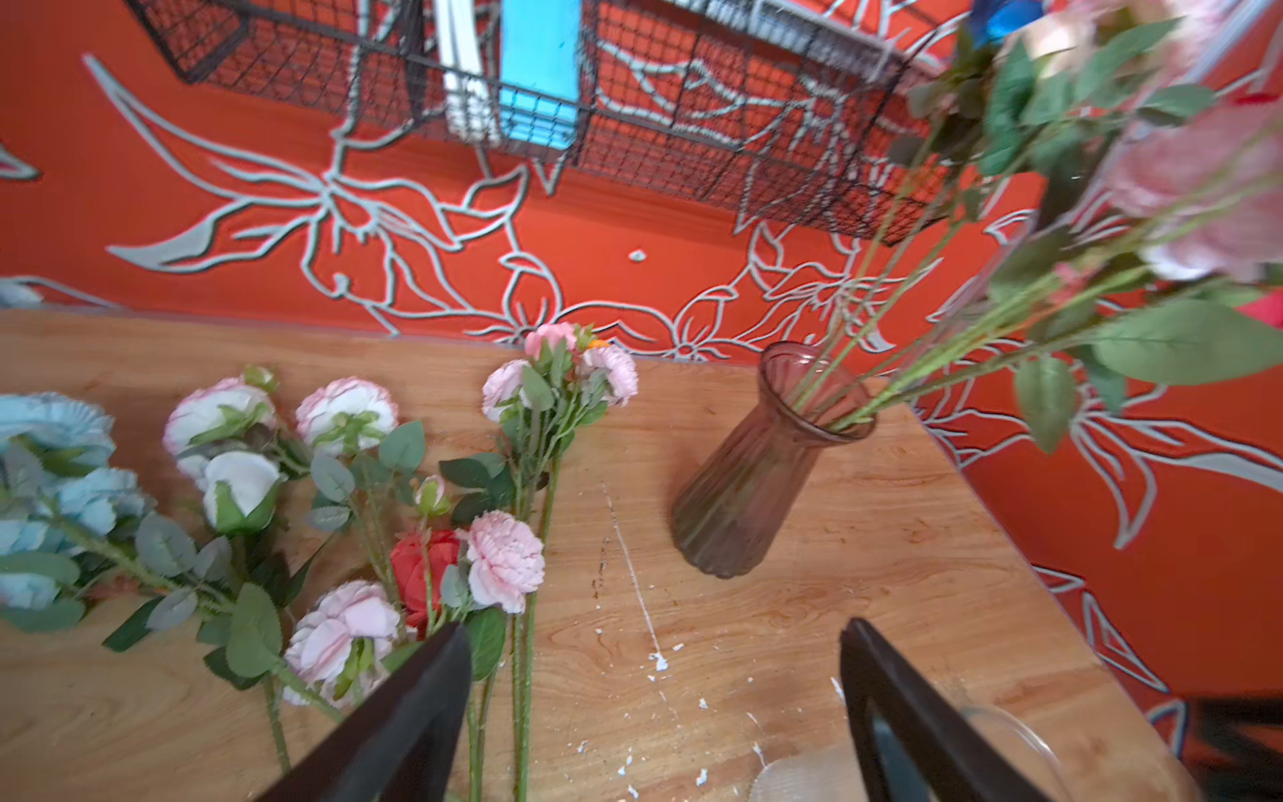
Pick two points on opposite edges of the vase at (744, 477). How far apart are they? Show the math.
Physical span ~ 22.1 cm
Opposite edges: (681, 551), (838, 367)
Span in the image = sqrt((838 - 681)**2 + (551 - 367)**2) = 242 px
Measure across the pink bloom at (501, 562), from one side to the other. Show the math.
Physical span ~ 5.3 cm
Opposite edges: (469, 571), (541, 553)
Span in the image = sqrt((541 - 469)**2 + (571 - 553)**2) = 74 px
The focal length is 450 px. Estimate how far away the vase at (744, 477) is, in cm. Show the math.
Distance = focal length * physical span / span in the image = 450 * 22.1 / 242 = 41.1 cm
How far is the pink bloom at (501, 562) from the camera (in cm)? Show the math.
Distance = focal length * physical span / span in the image = 450 * 5.3 / 74 = 32.2 cm
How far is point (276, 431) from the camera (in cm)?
38.7
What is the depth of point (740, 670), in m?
0.398
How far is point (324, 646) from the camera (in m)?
0.283
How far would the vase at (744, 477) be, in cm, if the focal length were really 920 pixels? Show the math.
Distance = focal length * physical span / span in the image = 920 * 22.1 / 242 = 84.0 cm
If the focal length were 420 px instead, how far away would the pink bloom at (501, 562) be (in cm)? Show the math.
Distance = focal length * physical span / span in the image = 420 * 5.3 / 74 = 30.1 cm
